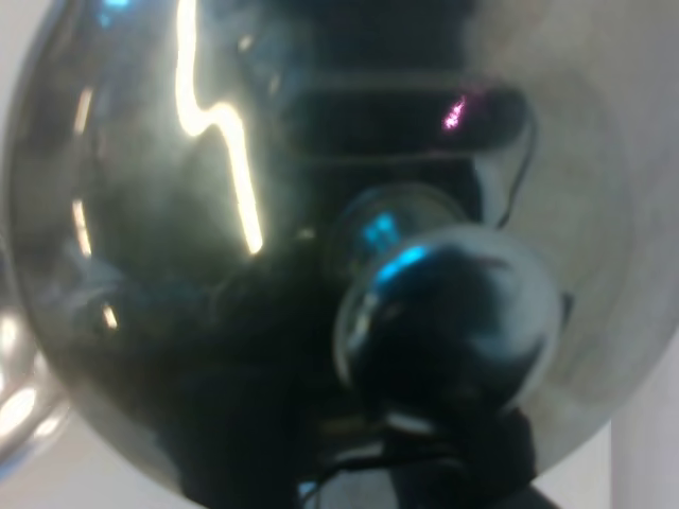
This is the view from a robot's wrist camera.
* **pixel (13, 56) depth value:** 19.6 centimeters.
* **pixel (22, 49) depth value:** 19.6 centimeters.
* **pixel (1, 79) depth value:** 19.6 centimeters.
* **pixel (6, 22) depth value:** 19.4 centimeters.
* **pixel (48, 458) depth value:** 22.4 centimeters.
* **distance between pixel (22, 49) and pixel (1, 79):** 1.1 centimeters.
